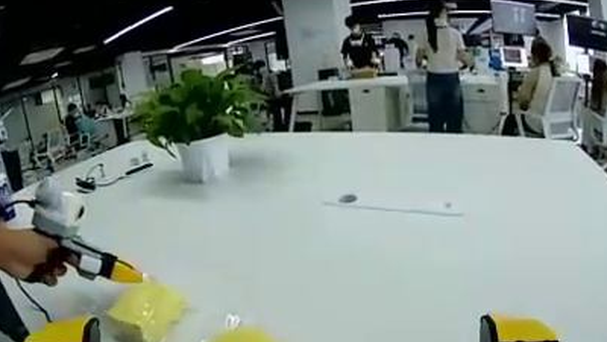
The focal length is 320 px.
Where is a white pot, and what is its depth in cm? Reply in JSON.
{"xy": [205, 160], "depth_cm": 87.4}
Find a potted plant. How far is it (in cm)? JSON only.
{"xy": [202, 110], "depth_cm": 81.7}
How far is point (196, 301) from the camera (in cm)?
42.4
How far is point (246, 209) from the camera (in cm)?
69.5
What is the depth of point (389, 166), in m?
0.812
